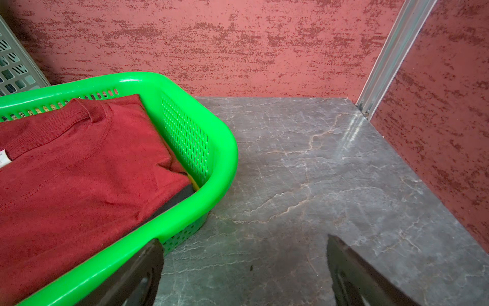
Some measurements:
<question>Does the basket at [201, 140] sit on the left-hand side of the gripper in this picture?
Options: No | Yes</question>
<answer>Yes</answer>
<question>Sideways distance, fingertips to the cloth at [87, 180]?
Options: right by 6.7 inches | left by 6.7 inches</question>
<answer>left by 6.7 inches</answer>
<question>Quick one: in the hand's frame, is the basket at [201, 140] up or down from the tool line, and how far?</question>
<answer>up by 0.5 inches</answer>
<question>Is the cloth at [87, 180] beyond where the jaws end up after a 5 inches advance along their pointing direction?
Options: Yes | No</question>
<answer>No</answer>
